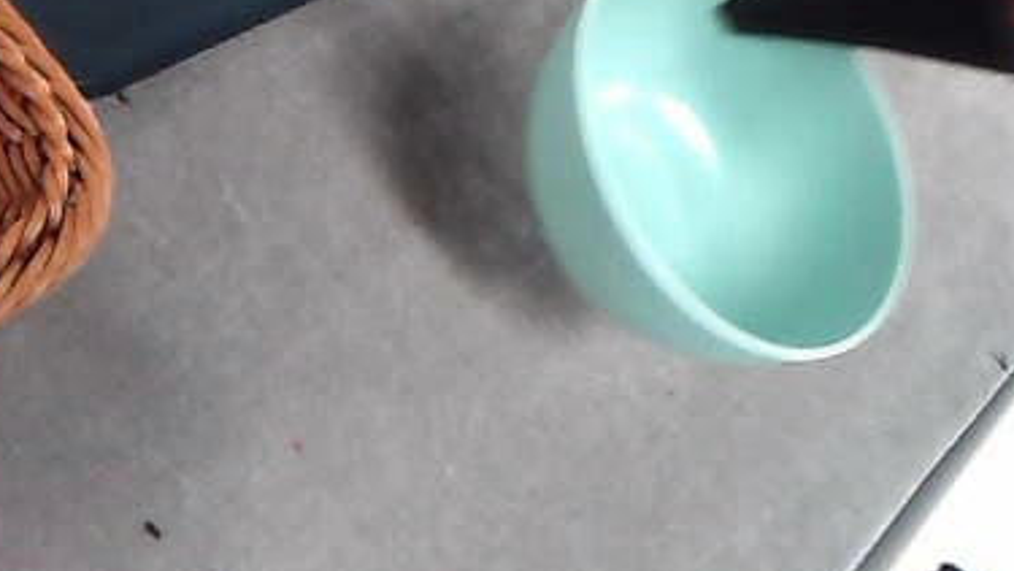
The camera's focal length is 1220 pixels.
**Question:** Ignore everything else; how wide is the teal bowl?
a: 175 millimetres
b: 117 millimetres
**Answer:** b: 117 millimetres

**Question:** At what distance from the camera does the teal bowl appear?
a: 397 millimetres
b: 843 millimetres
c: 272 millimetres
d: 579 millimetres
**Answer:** a: 397 millimetres

